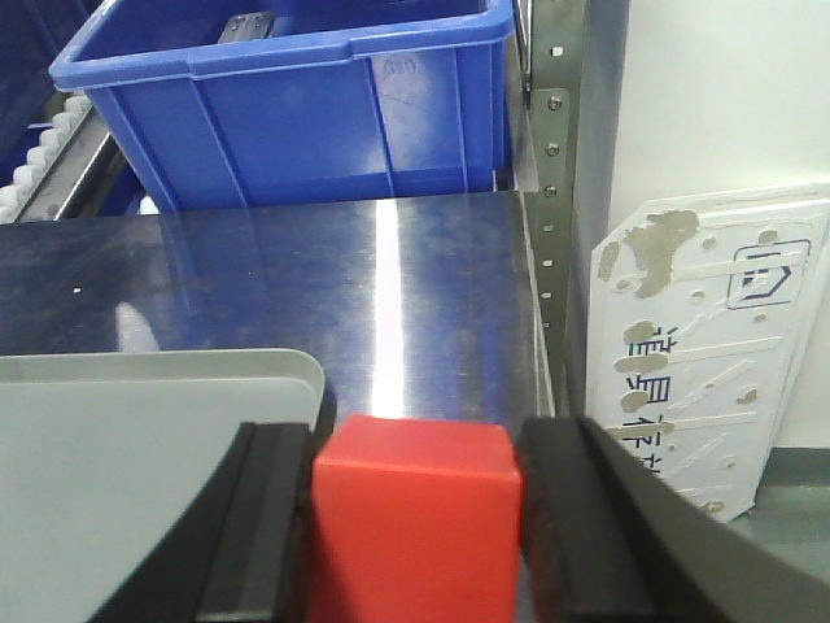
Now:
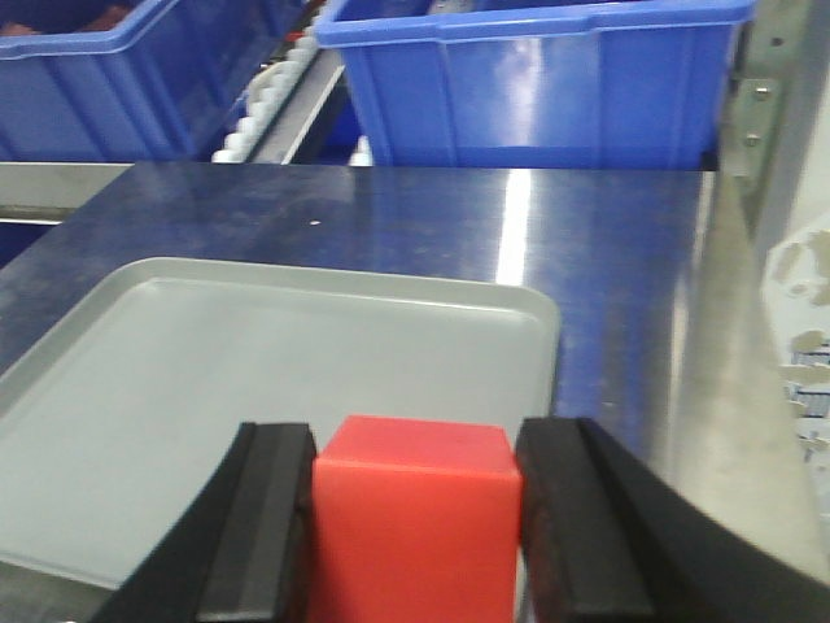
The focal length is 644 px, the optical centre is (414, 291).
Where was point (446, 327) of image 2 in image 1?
[214, 406]
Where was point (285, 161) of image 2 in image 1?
[57, 216]
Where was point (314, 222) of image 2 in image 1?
[76, 290]
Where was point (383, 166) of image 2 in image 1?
[168, 213]
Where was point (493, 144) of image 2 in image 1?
[284, 179]
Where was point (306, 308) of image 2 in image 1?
[53, 402]
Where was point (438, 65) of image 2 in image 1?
[201, 102]
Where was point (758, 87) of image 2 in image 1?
[550, 97]
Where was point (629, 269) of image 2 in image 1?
[416, 310]
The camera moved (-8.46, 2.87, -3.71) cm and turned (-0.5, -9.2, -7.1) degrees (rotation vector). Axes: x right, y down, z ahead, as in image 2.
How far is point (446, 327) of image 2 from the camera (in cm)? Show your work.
Match in image 1: (214, 406)
Lens distortion: small
Corrected for the turn = (214, 406) rotated by (0.5, 9.2, 7.1) degrees = (311, 378)
Shift in x = 311 - 446 = -135 px
Pixels from centre = 311 - 414 = -103 px
Depth = (focal length · move right - pixels from centre · move ahead) / shift = (644 · (-8.46) - (-103) · (-3.71)) / (-135) = (-5448.24 - 382.13) / (-135) = -5830.37 / (-135) = 43.2 cm
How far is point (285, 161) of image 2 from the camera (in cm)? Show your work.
Match in image 1: (57, 216)
Lens distortion: small
Corrected for the turn = (57, 216) rotated by (0.5, 9.2, 7.1) degrees = (193, 181)
Shift in x = 193 - 285 = -92 px
Pixels from centre = 193 - 414 = -221 px
Depth = (focal length · move right - pixels from centre · move ahead) / shift = (644 · (-8.46) - (-221) · (-3.71)) / (-92) = (-5448.24 - 819.91) / (-92) = -6268.15 / (-92) = 68.1 cm
